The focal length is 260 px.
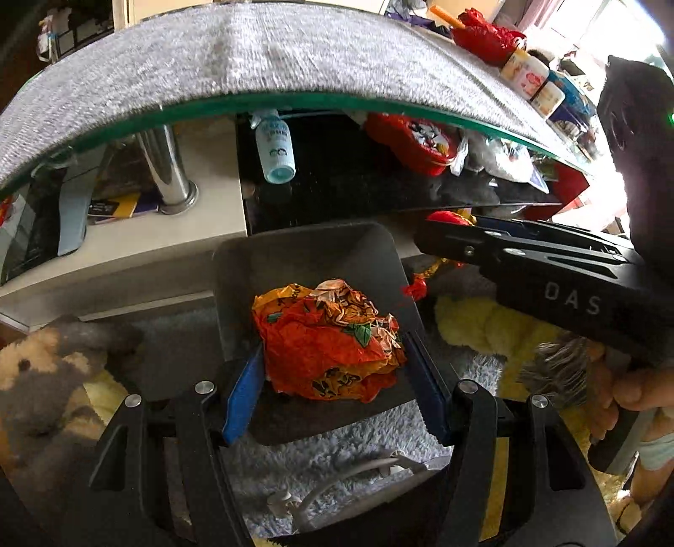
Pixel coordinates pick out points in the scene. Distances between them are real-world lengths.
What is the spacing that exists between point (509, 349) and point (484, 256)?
28.3cm

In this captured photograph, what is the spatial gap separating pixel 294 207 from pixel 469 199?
309 millimetres

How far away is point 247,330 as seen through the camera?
0.209 meters

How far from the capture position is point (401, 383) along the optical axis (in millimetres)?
226

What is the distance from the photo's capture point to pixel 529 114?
0.275 meters

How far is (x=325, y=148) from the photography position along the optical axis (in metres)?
0.347

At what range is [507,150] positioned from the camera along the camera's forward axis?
1.224ft

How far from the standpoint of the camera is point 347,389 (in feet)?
0.343

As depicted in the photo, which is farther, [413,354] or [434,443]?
[434,443]

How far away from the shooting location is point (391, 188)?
0.348m

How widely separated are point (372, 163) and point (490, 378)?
1.754ft

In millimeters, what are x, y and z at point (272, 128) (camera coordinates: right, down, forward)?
(-82, -179, 283)

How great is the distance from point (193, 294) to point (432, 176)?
429 millimetres

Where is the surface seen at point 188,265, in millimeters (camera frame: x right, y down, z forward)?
(-178, -7, 273)

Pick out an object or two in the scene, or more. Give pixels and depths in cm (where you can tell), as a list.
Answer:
- dark grey trash bin (304, 248): 25.6 cm
- white cable (358, 471)
- blue bottle (274, 147): 27.3 cm
- plush toy (45, 379)
- red tin (413, 138): 33.9 cm
- crumpled orange wrapper (328, 340): 10.1 cm

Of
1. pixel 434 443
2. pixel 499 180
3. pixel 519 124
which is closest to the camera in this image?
pixel 519 124

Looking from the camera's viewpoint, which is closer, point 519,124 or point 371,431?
point 519,124

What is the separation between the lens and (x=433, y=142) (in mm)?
351
